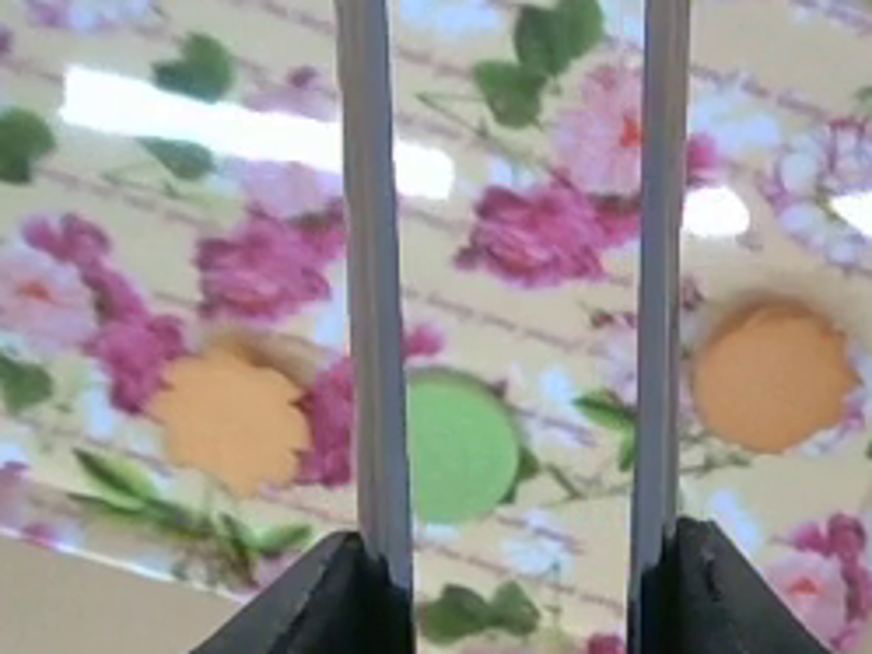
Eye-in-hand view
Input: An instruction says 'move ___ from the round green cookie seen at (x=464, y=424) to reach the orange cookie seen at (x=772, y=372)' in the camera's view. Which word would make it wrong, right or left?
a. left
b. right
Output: a
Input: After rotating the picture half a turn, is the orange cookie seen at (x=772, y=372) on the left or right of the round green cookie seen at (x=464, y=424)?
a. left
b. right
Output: a
